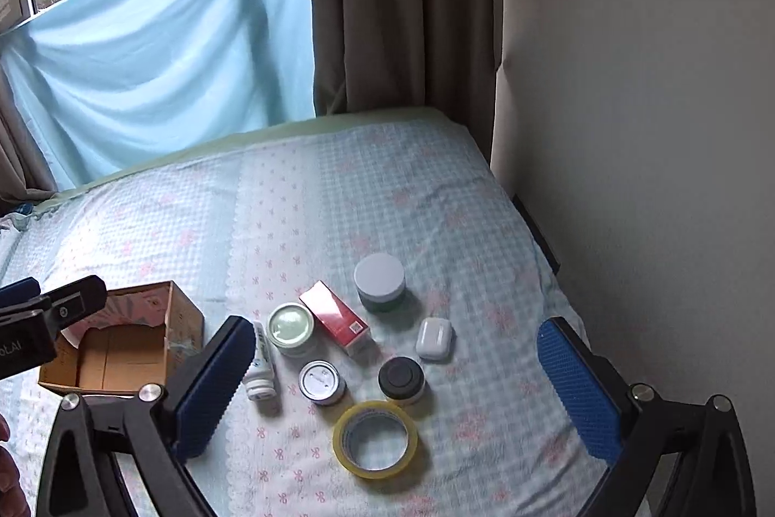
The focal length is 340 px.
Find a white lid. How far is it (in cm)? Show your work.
Position in the image: (380, 281)
Edges: (357, 289), (403, 266)
Span in pixels = sqrt((403 - 357)**2 + (289 - 266)**2) = 51 px
True span ~ 6.8 cm
Depth = focal length * true span / span in pixels = 340 * 6.8 / 51 = 45.3 cm
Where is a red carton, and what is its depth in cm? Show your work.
Position in the image: (337, 316)
Edges: (323, 329), (347, 305)
Span in pixels = sqrt((347 - 323)**2 + (329 - 305)**2) = 34 px
True span ~ 4.5 cm
Depth = focal length * true span / span in pixels = 340 * 4.5 / 34 = 45.0 cm
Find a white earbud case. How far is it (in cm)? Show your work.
Position in the image: (433, 338)
Edges: (417, 338), (454, 342)
Span in pixels = sqrt((454 - 417)**2 + (342 - 338)**2) = 37 px
True span ~ 4.8 cm
Depth = focal length * true span / span in pixels = 340 * 4.8 / 37 = 44.1 cm
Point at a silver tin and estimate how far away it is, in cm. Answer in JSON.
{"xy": [322, 382], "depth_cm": 36.4}
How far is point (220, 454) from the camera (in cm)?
31.7
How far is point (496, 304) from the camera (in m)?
0.449
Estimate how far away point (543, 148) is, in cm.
69.1
